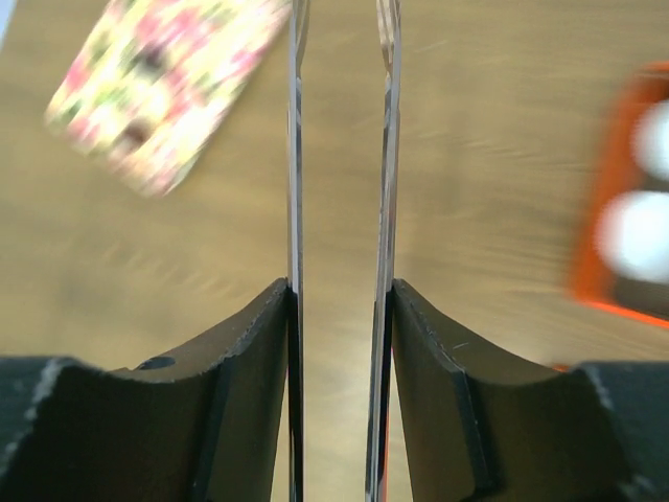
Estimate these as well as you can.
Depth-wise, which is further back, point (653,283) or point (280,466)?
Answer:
point (280,466)
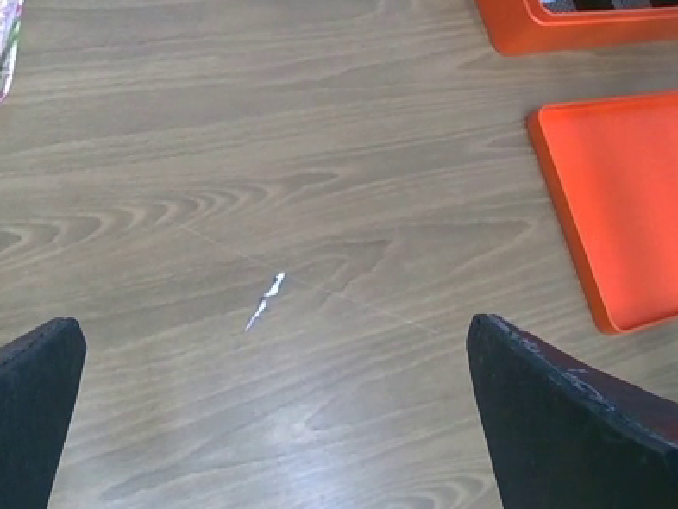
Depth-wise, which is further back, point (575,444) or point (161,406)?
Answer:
point (161,406)
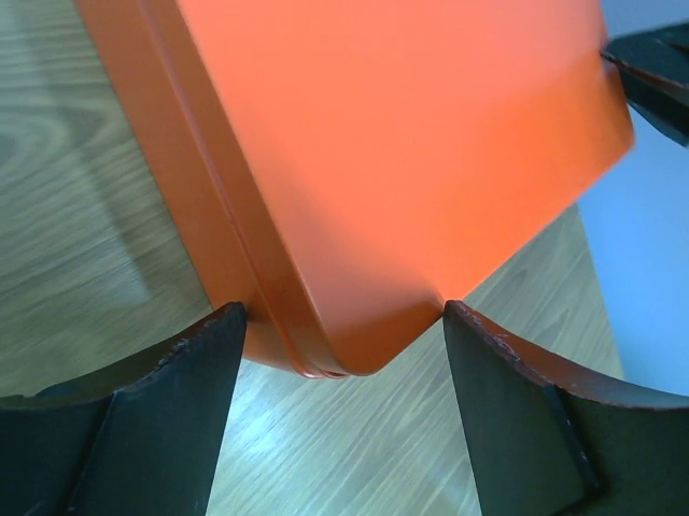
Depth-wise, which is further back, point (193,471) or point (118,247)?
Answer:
point (118,247)
